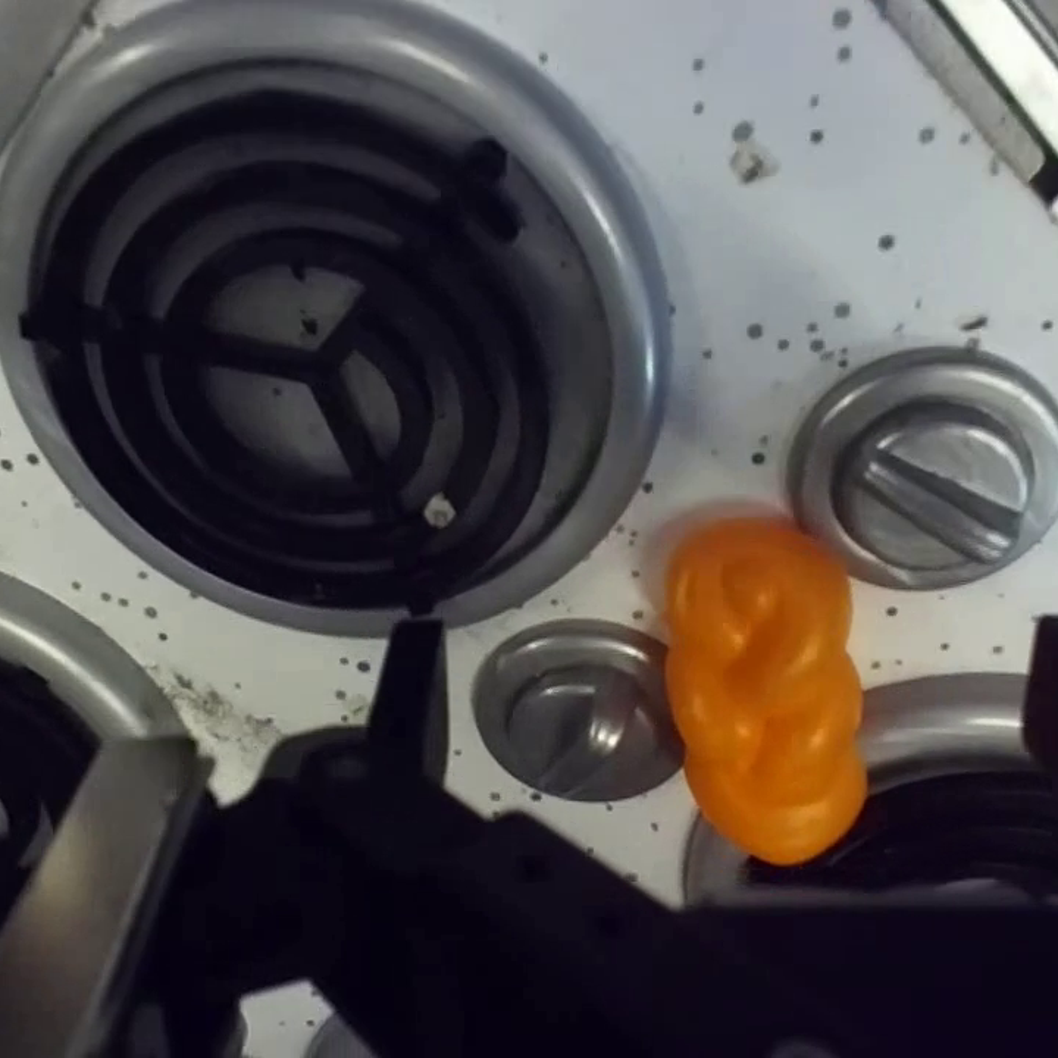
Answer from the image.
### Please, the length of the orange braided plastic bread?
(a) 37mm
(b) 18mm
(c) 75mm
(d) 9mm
c

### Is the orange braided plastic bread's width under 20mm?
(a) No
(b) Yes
a

